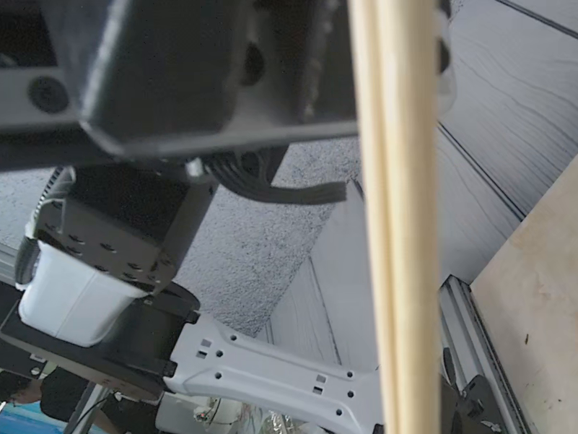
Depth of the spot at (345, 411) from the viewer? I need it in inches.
16.2 in.

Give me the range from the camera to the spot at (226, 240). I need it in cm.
70.7 cm.

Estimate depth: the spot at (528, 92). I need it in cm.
58.8 cm.

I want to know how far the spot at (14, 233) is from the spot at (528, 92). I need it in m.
0.663 m.

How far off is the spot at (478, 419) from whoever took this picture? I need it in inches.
18.9 in.

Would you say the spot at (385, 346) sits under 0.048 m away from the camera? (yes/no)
No.

